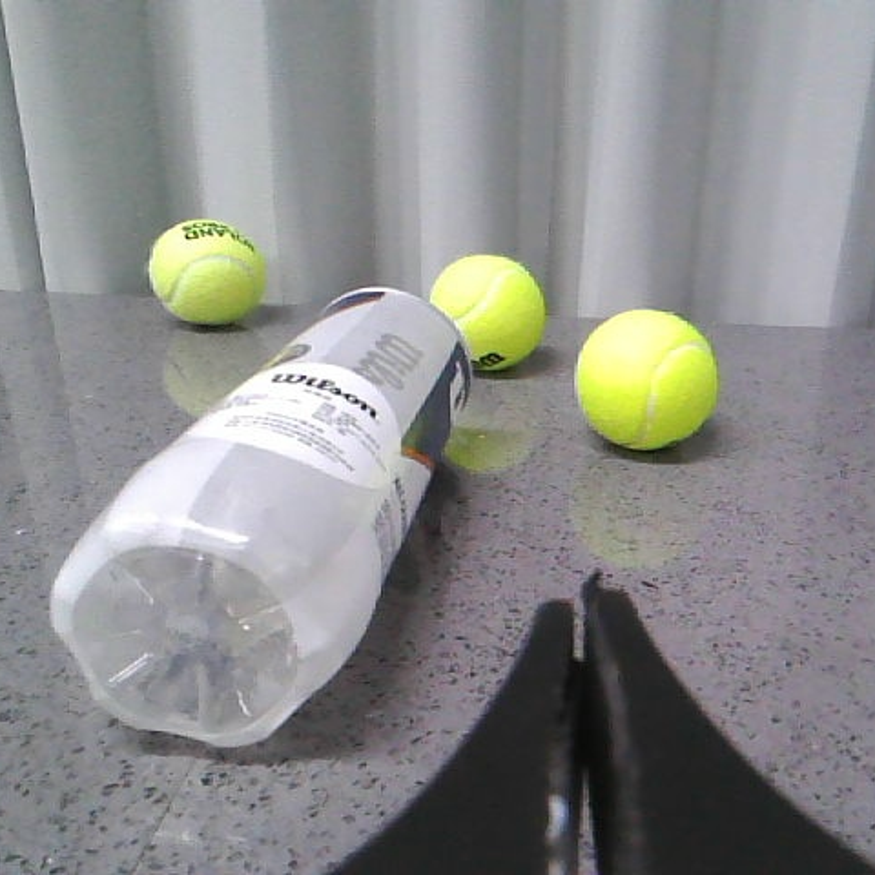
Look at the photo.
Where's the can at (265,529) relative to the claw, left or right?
Left.
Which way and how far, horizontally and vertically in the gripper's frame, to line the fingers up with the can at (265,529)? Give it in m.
0.077 meters left, 0.032 meters down.
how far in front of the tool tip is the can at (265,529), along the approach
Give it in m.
0.097 meters.
